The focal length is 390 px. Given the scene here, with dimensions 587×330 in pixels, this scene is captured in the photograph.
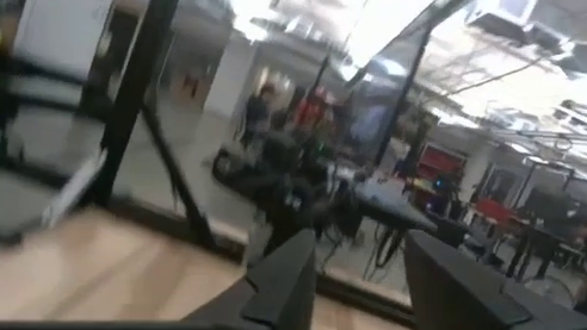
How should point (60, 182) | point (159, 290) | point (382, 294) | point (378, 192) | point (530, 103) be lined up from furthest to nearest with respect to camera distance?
point (530, 103)
point (378, 192)
point (382, 294)
point (60, 182)
point (159, 290)

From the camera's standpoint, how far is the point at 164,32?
0.71 meters

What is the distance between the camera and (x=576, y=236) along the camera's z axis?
12.951ft

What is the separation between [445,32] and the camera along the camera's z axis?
4019 mm

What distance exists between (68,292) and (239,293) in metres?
0.53

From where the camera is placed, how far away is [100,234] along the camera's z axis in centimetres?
67.1

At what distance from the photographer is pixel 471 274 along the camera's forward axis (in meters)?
0.07

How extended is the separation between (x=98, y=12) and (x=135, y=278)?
12.458 feet

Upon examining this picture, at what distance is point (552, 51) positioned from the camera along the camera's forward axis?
12.436 ft

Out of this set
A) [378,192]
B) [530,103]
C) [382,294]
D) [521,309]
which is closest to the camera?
[521,309]

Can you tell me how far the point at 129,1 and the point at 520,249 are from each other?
187.28 inches

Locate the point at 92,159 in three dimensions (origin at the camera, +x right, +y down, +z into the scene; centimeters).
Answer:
(-35.6, -1.0, 72.3)

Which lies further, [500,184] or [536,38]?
[500,184]

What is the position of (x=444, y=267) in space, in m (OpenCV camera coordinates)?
(0.032, 0.021, 0.078)

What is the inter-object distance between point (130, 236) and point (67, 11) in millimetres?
3754

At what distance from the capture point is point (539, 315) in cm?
5.7

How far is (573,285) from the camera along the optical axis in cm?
389.0

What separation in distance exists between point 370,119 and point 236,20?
10.623 feet

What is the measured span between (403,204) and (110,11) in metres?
3.49

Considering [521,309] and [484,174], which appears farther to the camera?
[484,174]

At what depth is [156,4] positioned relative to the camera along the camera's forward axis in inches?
27.57

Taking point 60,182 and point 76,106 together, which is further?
point 76,106

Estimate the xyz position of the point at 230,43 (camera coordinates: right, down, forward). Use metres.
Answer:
(-0.639, -1.265, 4.161)
